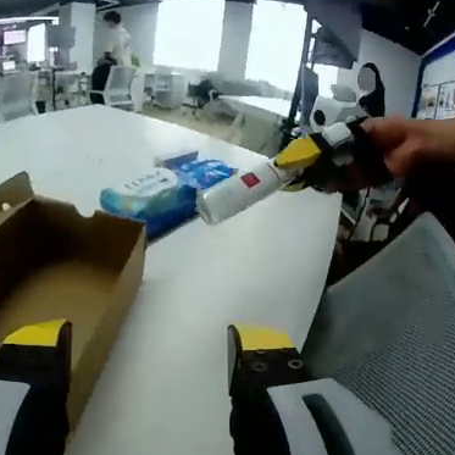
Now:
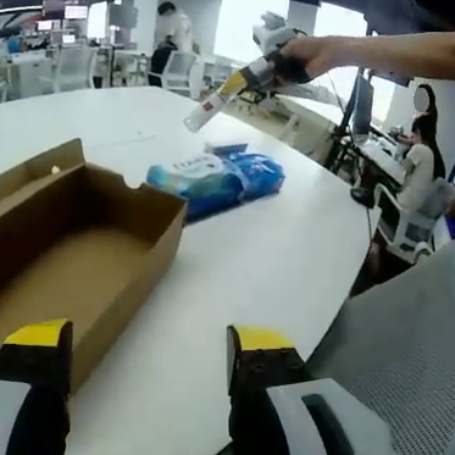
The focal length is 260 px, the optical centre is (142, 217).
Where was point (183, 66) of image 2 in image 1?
[124, 80]
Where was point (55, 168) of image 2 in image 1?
[5, 205]
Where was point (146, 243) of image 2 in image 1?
[112, 272]
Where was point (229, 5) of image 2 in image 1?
[165, 13]
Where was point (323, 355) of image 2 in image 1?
[310, 352]
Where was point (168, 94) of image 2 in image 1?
[112, 111]
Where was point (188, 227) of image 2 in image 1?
[150, 247]
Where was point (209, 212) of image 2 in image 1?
[168, 228]
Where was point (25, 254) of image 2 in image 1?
out of view
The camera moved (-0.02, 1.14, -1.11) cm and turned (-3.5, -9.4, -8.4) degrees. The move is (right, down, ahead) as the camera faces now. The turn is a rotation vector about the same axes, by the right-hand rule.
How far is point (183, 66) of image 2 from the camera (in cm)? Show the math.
Match in image 1: (124, 80)
Lens distortion: too large to triangulate
Depth ≈ 285.4 cm
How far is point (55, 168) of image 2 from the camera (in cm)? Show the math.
Match in image 1: (5, 205)
Lens distortion: too large to triangulate
Depth ≈ 39.0 cm
